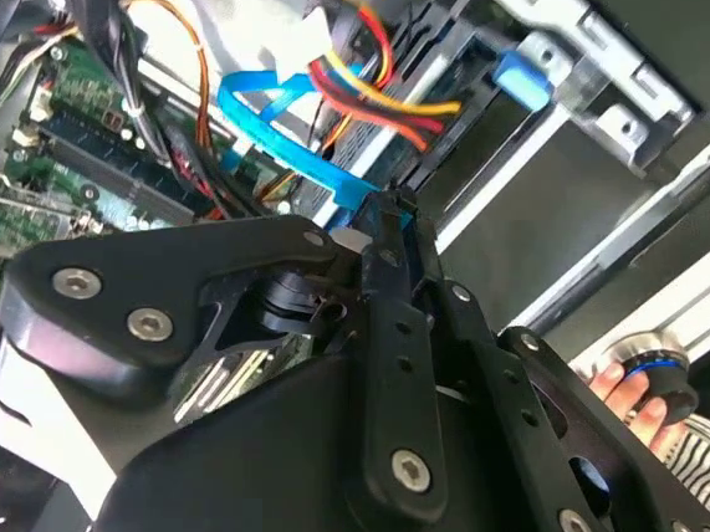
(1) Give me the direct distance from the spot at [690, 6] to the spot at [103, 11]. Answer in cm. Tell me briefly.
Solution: The distance of the spot at [690, 6] from the spot at [103, 11] is about 18.3cm.
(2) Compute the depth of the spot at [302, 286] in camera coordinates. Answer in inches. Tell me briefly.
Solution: From the lens, the spot at [302, 286] is about 4.2in away.
